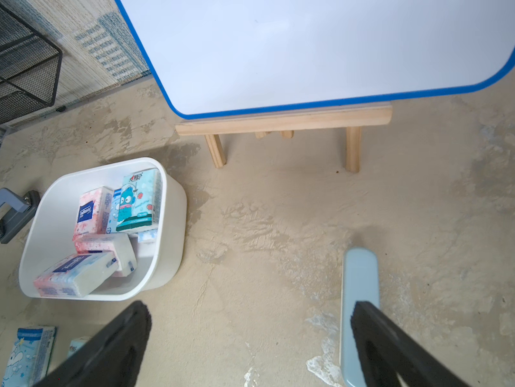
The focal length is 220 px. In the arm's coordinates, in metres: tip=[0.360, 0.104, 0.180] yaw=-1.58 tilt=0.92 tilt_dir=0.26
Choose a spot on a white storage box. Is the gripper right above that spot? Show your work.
White storage box: pixel (48, 246)
Where the gripper would land: (299, 303)
Offset right in the image ≈ -0.373 m
Offset up in the image ≈ 0.067 m
Image right, in the arm's axes = (cos(yaw), sin(yaw)) = (cos(-1.58), sin(-1.58)) = (-0.009, -1.000)
Image up, in the arm's axes = (-sin(yaw), cos(yaw)) = (1.000, -0.009)
Move = offset right × image right + offset up × image up = -0.373 × (-0.009, -1.000) + 0.067 × (1.000, -0.009) = (0.070, 0.372) m
Goal = tip + move = (0.360, 0.104) + (0.070, 0.372) = (0.430, 0.476) m
Distance to move = √(0.070² + 0.372²) = 0.379 m
Lined up (within 0.02 m)? 0.379 ≥ 0.02, so no
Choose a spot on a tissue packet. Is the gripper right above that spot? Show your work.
Tissue packet: pixel (29, 358)
Where the gripper would land: (299, 303)
Offset right in the image ≈ -0.379 m
Offset up in the image ≈ -0.073 m
Image right, in the arm's axes = (cos(yaw), sin(yaw)) = (cos(-1.58), sin(-1.58)) = (-0.009, -1.000)
Image up, in the arm's axes = (-sin(yaw), cos(yaw)) = (1.000, -0.009)
Move = offset right × image right + offset up × image up = -0.379 × (-0.009, -1.000) + (-0.073) × (1.000, -0.009) = (-0.070, 0.380) m
Goal = tip + move = (0.360, 0.104) + (-0.070, 0.380) = (0.290, 0.484) m
Distance to move = √((-0.070)² + 0.380²) = 0.386 m
Lined up (within 0.02 m)? 0.386 ≥ 0.02, so no
